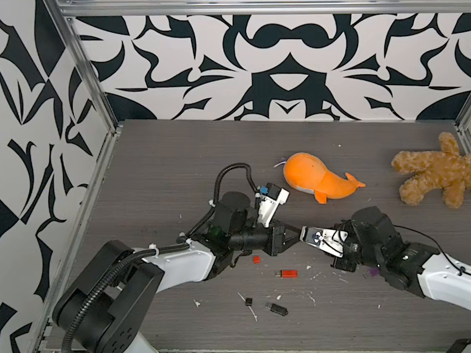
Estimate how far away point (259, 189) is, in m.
0.787
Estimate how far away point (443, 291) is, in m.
0.569
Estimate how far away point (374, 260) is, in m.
0.658
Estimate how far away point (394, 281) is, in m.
0.626
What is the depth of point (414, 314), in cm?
85.2
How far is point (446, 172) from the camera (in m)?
1.024
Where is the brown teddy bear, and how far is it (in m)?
(456, 173), 1.017 m
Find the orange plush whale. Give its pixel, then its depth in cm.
(305, 171), 102.1 cm
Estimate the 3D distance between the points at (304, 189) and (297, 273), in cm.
22.3
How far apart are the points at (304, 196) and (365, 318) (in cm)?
33.5
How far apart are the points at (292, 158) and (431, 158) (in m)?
0.384
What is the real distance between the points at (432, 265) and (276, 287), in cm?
40.7
